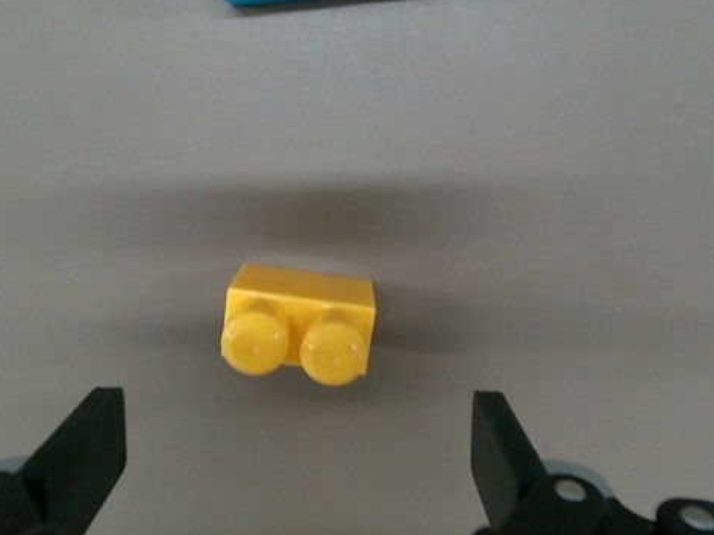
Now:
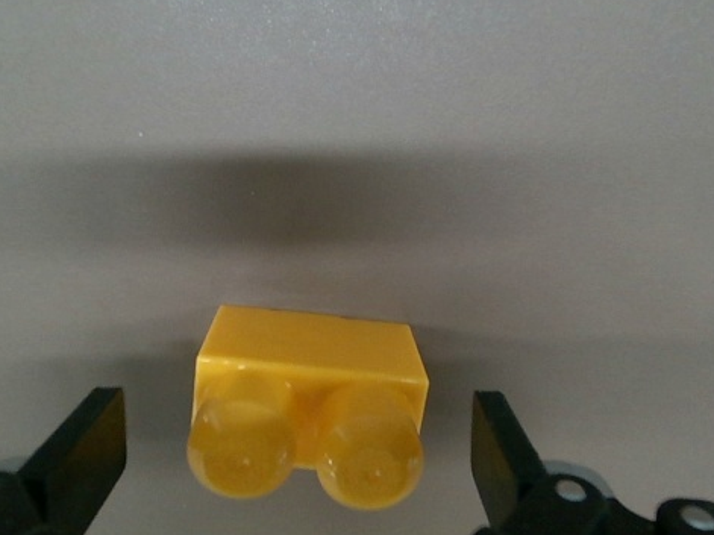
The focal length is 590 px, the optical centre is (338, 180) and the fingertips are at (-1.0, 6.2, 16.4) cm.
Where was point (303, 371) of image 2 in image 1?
[295, 300]
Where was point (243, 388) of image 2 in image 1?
[255, 308]
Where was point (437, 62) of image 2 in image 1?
[389, 102]
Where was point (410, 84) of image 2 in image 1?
[371, 116]
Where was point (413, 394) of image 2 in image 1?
[366, 316]
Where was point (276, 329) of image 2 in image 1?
[279, 278]
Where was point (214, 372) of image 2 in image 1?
[238, 298]
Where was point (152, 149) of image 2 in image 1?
[199, 158]
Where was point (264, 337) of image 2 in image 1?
[271, 281]
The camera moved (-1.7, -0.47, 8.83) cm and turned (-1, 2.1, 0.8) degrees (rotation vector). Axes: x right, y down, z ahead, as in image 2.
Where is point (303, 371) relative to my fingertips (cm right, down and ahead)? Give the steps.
Match in image 1: (295, 300)
Lens distortion: small
Corrected for the turn = (295, 300) rotated by (1, -2.1, -0.8) degrees = (275, 290)
Disparity in y = 290 - 371 = -81 px
Pixels from centre = 290 - 180 = 110 px
Depth = (focal length * move down - pixels from centre * move ahead) / disparity = (590 * (-0.47) - 110 * 8.83) / (-81) = (-277.3 - 971.3) / (-81) = -1248.6 / (-81) = 15.4 cm
Right of the camera = (x - centre x) * depth / focal length = (303 - 338) * 15.4 / 590 = -0.9 cm
Down from the camera = (y - centre y) * depth / focal length = (371 - 180) * 15.4 / 590 = 5.0 cm
From the fingertips = (right, down, depth) - fingertips = (-0.9, 5.0, 15.4) - (-1.0, 6.2, 16.4) = (0.1, -1.2, -1.0) cm
Between the fingers? maybe
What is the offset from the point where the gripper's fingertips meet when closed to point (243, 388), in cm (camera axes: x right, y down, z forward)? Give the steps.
Match in image 1: (255, 308)
Lens distortion: small
Corrected for the turn = (255, 308) rotated by (1, -2.1, -0.8) degrees = (235, 299)
Disparity in y = 299 - 388 = -89 px
Pixels from centre = 299 - 180 = 119 px
Depth = (focal length * move down - pixels from centre * move ahead) / disparity = (590 * (-0.47) - 119 * 8.83) / (-89) = (-277.3 - 1050.77) / (-89) = -1328.07 / (-89) = 14.9 cm
Right of the camera = (x - centre x) * depth / focal length = (243 - 338) * 14.9 / 590 = -2.4 cm
Down from the camera = (y - centre y) * depth / focal length = (388 - 180) * 14.9 / 590 = 5.3 cm
From the fingertips = (right, down, depth) - fingertips = (-2.4, 5.3, 14.9) - (-1.0, 6.2, 16.4) = (-1.4, -0.9, -1.5) cm
Between the fingers? maybe
